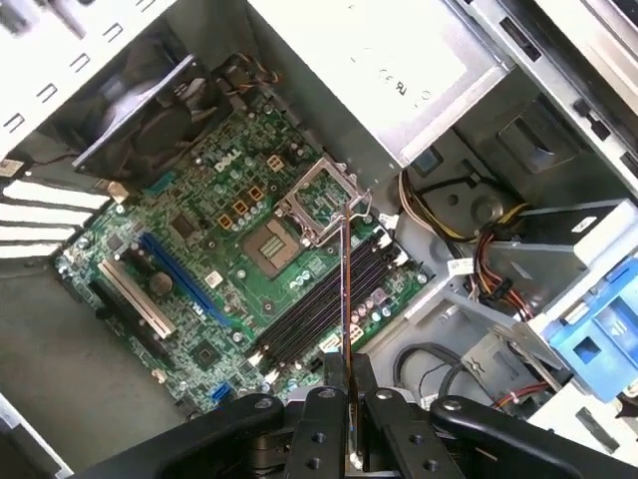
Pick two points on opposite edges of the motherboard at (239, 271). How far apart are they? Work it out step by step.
Actual span ≈ 24.6 cm
Edges: (137, 355), (353, 180)
Span in pixels = √((353 − 137)² + (355 − 180)²) = 278 px
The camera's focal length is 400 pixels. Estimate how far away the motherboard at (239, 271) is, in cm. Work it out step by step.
Depth = focal length × actual span ÷ span in pixels = 400 × 24.6 ÷ 278 = 35.4 cm
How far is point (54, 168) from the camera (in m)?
0.247
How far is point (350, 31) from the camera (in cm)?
20.6
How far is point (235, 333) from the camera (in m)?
0.351
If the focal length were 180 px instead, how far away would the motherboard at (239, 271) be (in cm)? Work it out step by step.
Depth = focal length × actual span ÷ span in pixels = 180 × 24.6 ÷ 278 = 15.9 cm
